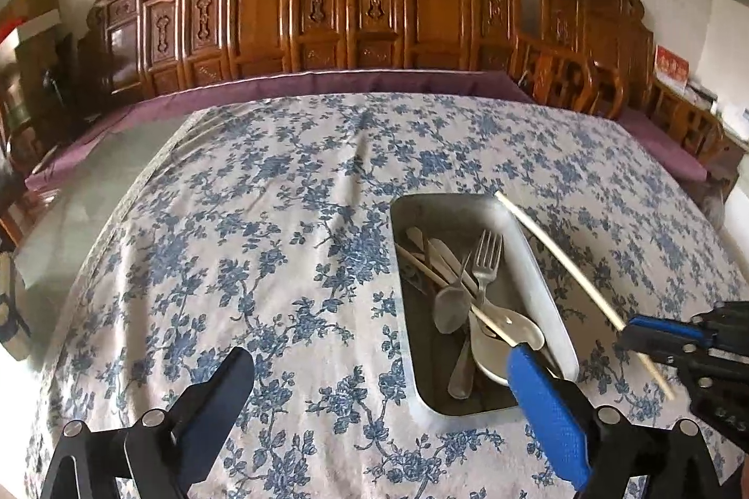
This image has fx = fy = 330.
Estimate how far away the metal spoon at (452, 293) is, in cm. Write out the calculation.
Physical size ≈ 2.7 cm
Edge pixels: (437, 292), (470, 295)
Apparent size = √((470 − 437)² + (295 − 292)²) = 33 px
Distance = focal length × physical size ÷ apparent size = 330 × 2.7 ÷ 33 = 27.0 cm
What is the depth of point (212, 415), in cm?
8.0
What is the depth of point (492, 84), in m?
1.02
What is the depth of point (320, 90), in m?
0.94
